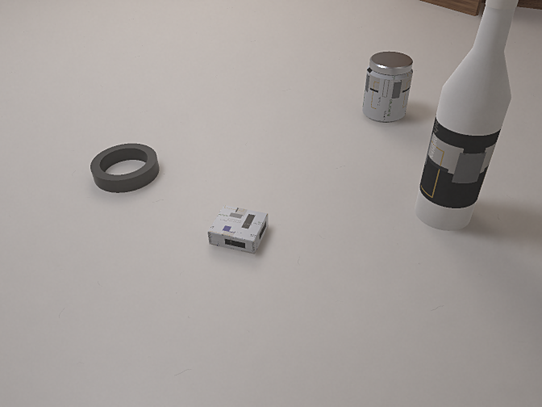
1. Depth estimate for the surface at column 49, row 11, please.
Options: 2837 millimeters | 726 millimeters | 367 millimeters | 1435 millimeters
1435 millimeters
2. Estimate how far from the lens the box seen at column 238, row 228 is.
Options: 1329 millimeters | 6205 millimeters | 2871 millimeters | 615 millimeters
615 millimeters
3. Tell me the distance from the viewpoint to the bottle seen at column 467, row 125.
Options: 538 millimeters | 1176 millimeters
538 millimeters
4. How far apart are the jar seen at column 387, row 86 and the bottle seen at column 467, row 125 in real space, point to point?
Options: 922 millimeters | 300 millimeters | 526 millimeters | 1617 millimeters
300 millimeters
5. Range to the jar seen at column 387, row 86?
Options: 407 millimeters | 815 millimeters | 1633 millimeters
815 millimeters
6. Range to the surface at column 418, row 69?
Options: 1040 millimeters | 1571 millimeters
1040 millimeters
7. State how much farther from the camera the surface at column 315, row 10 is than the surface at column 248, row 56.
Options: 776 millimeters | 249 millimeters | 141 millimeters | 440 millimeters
249 millimeters
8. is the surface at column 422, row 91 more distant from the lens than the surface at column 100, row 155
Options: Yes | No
Yes
